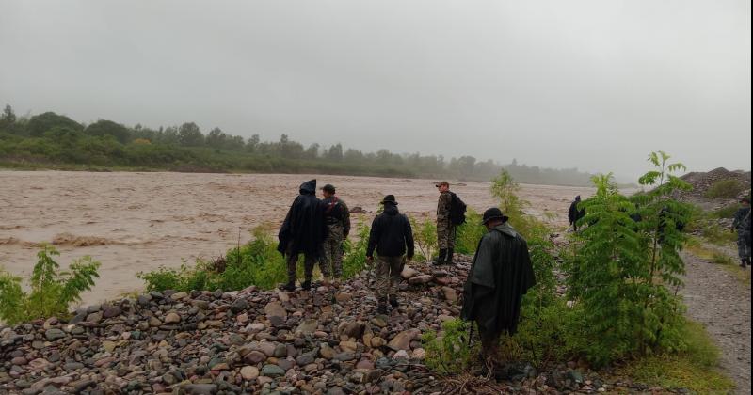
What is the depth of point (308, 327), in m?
6.54
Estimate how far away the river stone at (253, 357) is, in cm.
566.8
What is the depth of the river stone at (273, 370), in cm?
541.8
